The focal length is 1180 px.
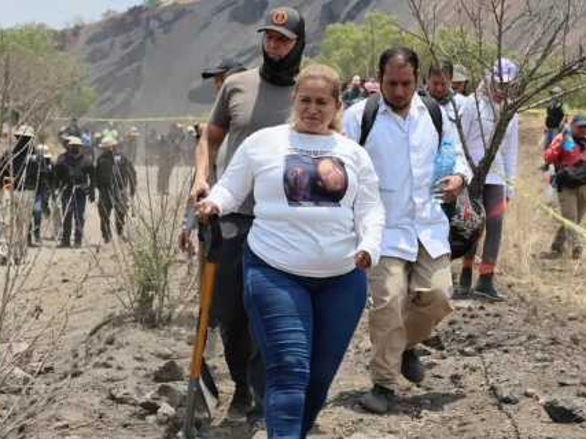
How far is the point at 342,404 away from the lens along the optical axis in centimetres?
605

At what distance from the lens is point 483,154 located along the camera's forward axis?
29.2ft

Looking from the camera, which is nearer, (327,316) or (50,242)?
(327,316)

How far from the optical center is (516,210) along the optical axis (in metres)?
13.5

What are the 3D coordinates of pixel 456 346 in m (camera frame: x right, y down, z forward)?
(1.05, 0.81, 7.54)

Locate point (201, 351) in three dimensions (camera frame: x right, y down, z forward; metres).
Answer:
(-0.37, 0.54, 4.81)

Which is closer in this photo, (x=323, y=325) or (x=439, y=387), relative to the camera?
(x=323, y=325)

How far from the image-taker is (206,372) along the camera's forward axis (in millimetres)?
5509

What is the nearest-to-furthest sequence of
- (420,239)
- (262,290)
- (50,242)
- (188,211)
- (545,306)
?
(262,290)
(420,239)
(188,211)
(545,306)
(50,242)

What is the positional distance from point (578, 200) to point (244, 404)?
27.3ft

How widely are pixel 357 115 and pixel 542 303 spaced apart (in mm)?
4420

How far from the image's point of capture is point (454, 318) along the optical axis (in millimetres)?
8326

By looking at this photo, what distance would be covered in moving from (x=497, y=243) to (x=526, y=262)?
2.16m

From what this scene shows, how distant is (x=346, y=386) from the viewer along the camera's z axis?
658cm

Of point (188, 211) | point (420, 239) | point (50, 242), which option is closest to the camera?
point (420, 239)

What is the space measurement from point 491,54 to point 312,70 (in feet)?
18.5

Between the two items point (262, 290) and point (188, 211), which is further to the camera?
point (188, 211)

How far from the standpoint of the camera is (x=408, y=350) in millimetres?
6190

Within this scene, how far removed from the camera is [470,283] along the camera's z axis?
9.31 m

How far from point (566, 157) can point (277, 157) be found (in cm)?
890

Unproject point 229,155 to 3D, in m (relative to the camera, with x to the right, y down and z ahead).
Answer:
(-0.29, -0.29, 5.44)

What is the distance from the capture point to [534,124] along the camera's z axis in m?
31.2

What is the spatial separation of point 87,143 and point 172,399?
98.4 ft
